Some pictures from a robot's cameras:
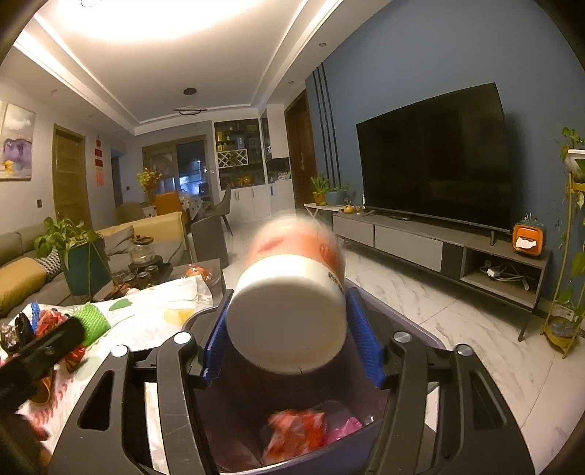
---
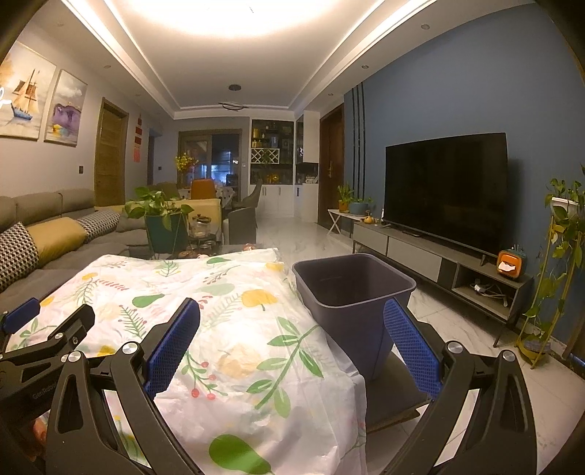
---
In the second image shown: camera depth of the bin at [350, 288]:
0.61 m
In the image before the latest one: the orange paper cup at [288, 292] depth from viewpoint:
0.08 m
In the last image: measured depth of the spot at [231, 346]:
0.31 m
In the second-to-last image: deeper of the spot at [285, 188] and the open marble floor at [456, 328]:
the spot at [285, 188]
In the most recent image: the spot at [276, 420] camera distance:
0.21 m
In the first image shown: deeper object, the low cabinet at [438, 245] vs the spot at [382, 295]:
the spot at [382, 295]
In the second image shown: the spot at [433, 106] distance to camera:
1.50 m
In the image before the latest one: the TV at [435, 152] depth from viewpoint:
1.20 m
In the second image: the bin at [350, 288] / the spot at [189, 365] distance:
0.46 m
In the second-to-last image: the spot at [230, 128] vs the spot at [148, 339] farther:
the spot at [230, 128]
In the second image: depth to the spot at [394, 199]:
2.13 m
